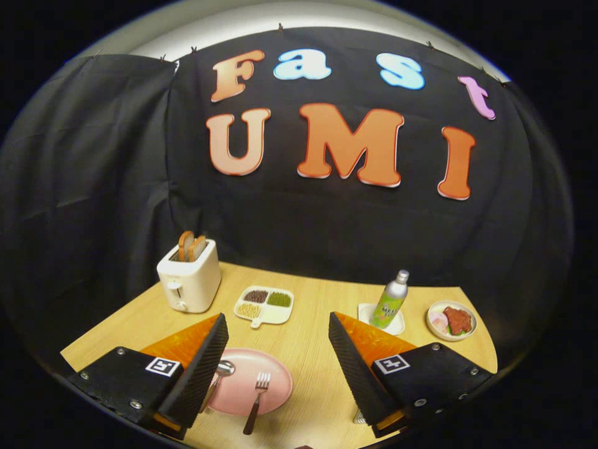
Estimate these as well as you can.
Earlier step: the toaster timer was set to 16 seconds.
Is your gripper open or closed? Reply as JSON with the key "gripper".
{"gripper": "open"}
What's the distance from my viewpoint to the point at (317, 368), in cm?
33.1 centimeters
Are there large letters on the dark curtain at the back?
Yes, large letters are attached to the dark curtain.
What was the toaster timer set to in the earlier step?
The toaster timer was set to 16 seconds.
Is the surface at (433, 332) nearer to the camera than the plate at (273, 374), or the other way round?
the plate at (273, 374)
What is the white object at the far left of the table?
It is a white toaster with slices of bread sticking out of the top.
